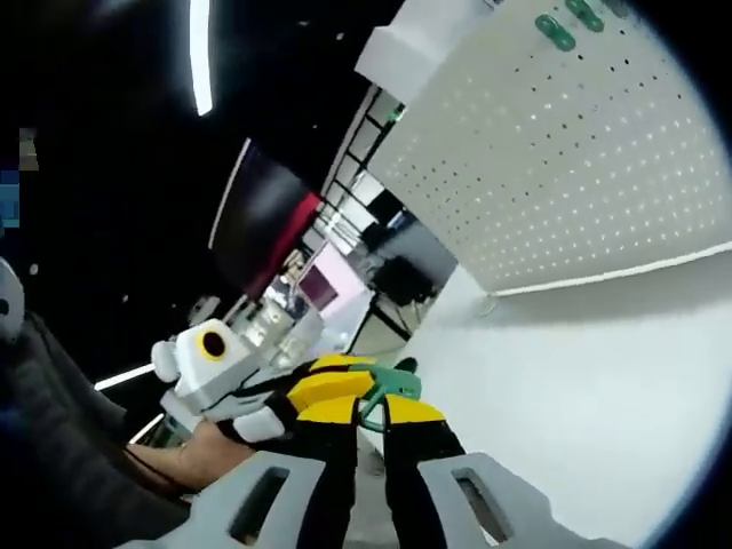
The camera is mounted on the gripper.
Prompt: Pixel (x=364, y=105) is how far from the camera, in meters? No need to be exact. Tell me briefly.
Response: The range from the camera to pixel (x=364, y=105) is 3.21 m.

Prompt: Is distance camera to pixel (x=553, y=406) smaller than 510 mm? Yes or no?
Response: Yes

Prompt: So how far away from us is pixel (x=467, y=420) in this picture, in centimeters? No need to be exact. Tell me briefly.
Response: The camera sees pixel (x=467, y=420) at a depth of 30 cm.

